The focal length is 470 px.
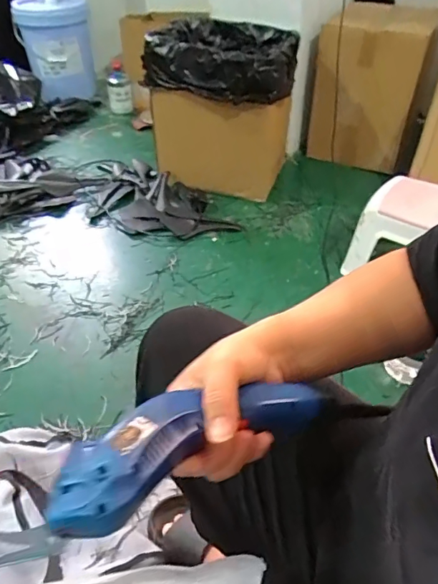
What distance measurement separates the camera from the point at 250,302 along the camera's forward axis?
1.159 meters

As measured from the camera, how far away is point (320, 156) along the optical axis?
157.9 centimetres

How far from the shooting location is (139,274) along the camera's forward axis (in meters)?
1.227

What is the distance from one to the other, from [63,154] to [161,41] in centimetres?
60.7

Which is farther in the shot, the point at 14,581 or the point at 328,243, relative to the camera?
the point at 328,243

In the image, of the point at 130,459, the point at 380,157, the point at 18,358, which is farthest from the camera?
the point at 380,157

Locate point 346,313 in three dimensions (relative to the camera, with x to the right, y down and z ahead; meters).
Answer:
(0.106, 0.018, 0.391)

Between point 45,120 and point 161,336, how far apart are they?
1.640 meters

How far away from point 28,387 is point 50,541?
796mm

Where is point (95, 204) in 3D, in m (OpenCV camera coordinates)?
(-0.390, -0.276, 1.485)

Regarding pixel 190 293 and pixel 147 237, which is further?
pixel 147 237

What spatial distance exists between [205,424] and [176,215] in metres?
1.177

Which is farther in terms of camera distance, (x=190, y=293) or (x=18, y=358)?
(x=190, y=293)

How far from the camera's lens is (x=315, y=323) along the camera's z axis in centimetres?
38.9

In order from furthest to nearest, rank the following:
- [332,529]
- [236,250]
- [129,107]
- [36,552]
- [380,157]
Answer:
[129,107], [380,157], [236,250], [332,529], [36,552]

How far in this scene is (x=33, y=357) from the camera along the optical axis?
1.007 metres

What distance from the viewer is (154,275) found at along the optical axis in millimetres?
1231

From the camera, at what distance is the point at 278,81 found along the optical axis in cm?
124.9

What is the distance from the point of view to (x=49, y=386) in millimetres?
961

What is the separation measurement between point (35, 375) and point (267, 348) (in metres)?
0.746

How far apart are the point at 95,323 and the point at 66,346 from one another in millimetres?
90

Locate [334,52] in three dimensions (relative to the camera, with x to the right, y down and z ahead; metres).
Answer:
(0.355, -0.736, 1.472)

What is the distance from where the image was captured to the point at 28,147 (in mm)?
1764
